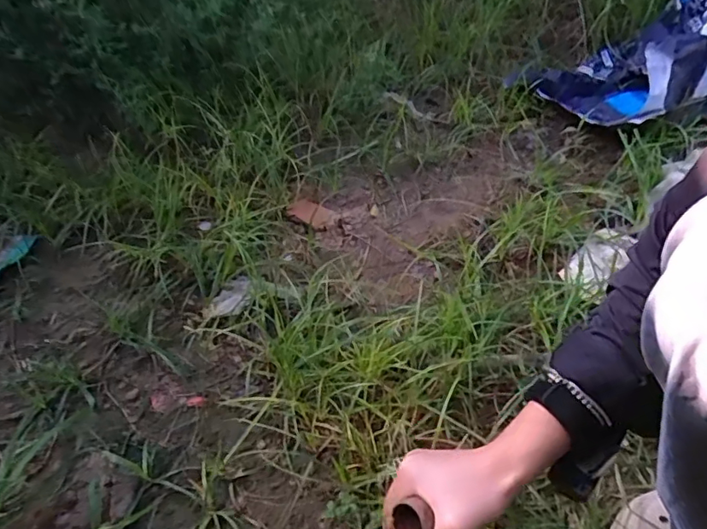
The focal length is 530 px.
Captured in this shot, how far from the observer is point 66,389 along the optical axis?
2.099 feet

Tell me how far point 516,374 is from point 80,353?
556 mm

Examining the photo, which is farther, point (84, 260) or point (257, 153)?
point (257, 153)

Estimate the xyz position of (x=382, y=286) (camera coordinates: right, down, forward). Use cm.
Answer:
(4.1, 3.1, 74.7)

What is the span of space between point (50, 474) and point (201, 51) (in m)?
0.811

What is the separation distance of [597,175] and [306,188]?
20.05 inches

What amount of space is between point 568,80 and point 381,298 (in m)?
0.606

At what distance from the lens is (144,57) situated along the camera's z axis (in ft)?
3.323

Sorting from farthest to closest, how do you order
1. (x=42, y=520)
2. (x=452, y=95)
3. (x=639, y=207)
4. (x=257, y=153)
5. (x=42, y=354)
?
(x=452, y=95), (x=257, y=153), (x=639, y=207), (x=42, y=354), (x=42, y=520)

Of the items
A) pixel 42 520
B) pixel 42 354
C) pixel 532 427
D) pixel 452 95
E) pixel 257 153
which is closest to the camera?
pixel 532 427

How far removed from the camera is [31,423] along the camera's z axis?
2.034 feet

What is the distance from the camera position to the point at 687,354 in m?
0.186

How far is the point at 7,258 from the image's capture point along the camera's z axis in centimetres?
81.8

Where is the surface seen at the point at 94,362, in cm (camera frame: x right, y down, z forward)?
(-33.2, 12.5, 68.0)

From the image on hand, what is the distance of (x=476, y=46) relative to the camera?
1.183m

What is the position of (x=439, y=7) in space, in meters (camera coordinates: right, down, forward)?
(0.211, -0.634, 1.306)

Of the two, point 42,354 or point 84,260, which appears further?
point 84,260

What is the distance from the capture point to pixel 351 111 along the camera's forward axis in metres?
1.062

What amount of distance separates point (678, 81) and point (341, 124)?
571mm

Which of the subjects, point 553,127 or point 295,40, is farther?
point 295,40

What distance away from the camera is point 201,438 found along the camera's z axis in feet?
1.947

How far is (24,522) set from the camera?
1.780 feet

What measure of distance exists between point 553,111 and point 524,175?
0.721ft
